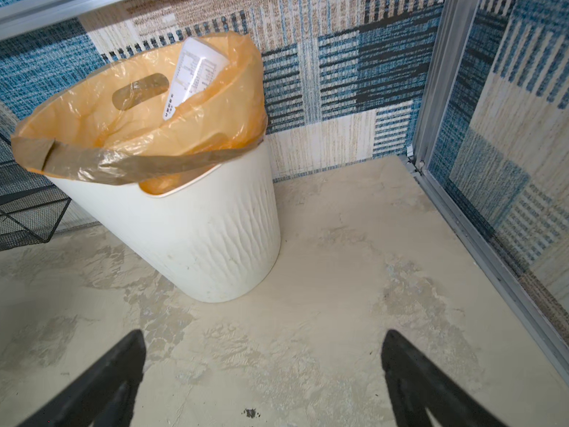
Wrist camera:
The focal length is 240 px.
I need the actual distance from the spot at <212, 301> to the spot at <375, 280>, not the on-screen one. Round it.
10 in

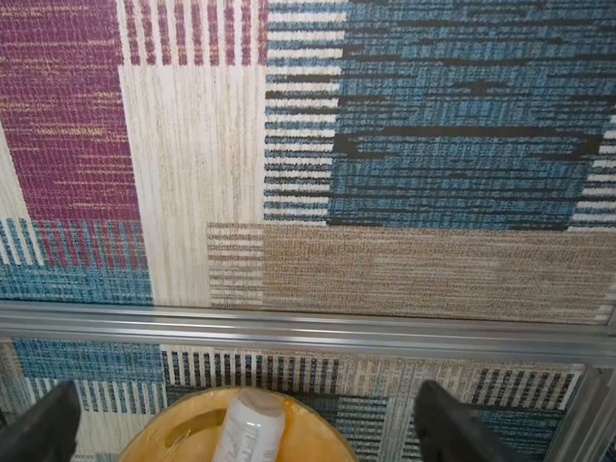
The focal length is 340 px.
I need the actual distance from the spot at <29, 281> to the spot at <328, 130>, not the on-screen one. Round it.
16 in

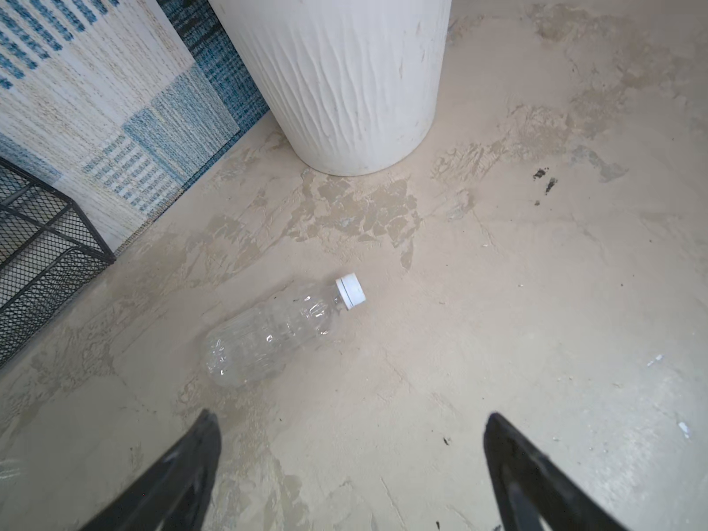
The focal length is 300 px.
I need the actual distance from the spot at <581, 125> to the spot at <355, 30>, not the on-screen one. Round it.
12 in

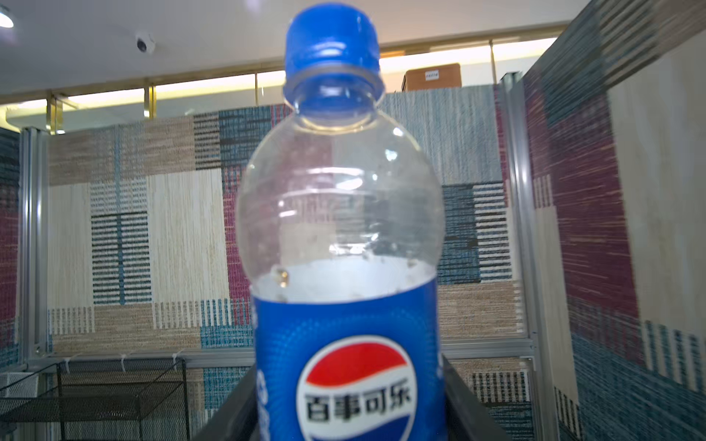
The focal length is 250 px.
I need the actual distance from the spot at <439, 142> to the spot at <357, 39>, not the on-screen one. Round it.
22 in

